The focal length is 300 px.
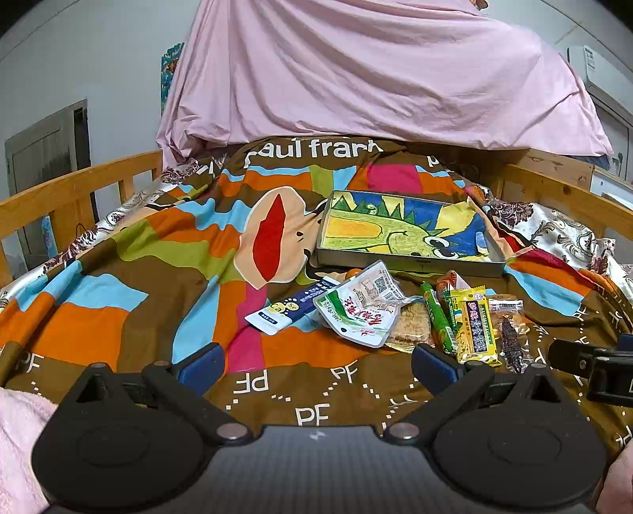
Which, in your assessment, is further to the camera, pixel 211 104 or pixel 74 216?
pixel 211 104

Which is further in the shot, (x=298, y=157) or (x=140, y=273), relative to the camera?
(x=298, y=157)

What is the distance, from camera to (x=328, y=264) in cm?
50.5

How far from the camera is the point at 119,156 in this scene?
1.06 meters

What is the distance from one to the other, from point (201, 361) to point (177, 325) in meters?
0.22

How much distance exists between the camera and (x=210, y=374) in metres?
0.12

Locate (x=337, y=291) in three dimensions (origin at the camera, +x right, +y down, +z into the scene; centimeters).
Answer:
(2.3, 2.1, 34.8)

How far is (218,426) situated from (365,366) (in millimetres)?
242

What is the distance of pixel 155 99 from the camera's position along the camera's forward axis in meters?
0.97

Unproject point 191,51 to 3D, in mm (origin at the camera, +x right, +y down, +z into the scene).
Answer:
(-445, -779, 731)

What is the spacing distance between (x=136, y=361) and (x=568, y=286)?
1.877ft

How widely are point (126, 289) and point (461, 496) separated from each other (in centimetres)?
35.9

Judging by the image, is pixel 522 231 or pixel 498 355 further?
pixel 522 231

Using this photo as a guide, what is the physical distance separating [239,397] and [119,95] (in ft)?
4.75

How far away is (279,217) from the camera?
0.59m

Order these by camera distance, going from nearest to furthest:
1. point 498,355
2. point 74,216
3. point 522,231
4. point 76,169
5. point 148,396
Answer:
1. point 148,396
2. point 498,355
3. point 74,216
4. point 522,231
5. point 76,169

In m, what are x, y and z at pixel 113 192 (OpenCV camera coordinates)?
(-1.001, -0.400, 1.133)

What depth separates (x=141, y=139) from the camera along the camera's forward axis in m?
1.04

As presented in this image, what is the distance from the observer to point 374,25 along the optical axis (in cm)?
66.2

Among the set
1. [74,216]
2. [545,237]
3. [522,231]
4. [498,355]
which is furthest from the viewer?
[522,231]

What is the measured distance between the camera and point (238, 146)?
2.944ft

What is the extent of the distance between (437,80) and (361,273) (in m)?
0.70

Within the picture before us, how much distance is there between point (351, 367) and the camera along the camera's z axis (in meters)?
0.29
